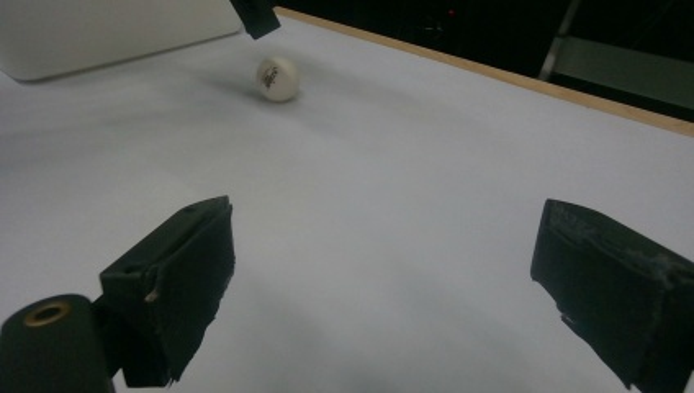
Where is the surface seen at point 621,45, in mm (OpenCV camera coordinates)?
(1021, -561, 1312)

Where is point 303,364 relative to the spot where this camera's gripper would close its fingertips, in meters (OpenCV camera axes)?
(-0.027, 0.066, 0.040)

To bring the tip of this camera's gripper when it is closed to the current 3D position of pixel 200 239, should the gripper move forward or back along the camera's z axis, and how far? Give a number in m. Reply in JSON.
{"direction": "back", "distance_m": 0.039}

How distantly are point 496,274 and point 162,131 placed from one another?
266 mm

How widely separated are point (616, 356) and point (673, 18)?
5.529 ft

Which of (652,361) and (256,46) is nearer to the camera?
(652,361)

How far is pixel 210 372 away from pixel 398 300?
91 mm

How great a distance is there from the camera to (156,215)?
0.706ft

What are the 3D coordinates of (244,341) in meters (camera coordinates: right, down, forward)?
(-0.045, 0.065, 0.159)

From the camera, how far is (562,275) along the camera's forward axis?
0.078m

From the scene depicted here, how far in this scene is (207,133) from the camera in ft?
0.947

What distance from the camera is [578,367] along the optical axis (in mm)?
158

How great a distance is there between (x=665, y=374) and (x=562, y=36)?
1712 mm

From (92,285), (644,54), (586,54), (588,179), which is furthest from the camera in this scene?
(586,54)

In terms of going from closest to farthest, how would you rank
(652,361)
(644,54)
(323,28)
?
(652,361) → (323,28) → (644,54)

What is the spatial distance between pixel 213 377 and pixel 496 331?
0.129 metres

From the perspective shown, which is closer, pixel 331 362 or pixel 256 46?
pixel 331 362

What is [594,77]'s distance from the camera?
4.625 feet

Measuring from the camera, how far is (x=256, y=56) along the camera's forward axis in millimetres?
425

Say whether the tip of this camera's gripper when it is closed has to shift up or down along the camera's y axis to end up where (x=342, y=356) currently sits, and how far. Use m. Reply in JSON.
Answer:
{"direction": "down", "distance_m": 0.064}

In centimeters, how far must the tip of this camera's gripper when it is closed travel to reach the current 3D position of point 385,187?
13.7

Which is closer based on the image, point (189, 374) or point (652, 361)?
point (652, 361)

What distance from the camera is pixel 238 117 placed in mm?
312

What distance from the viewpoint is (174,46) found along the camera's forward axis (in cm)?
41.9

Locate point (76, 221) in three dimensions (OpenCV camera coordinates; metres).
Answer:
(-0.159, 0.015, 0.208)

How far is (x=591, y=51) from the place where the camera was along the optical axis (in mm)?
1375

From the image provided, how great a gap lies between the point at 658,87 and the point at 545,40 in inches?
17.17
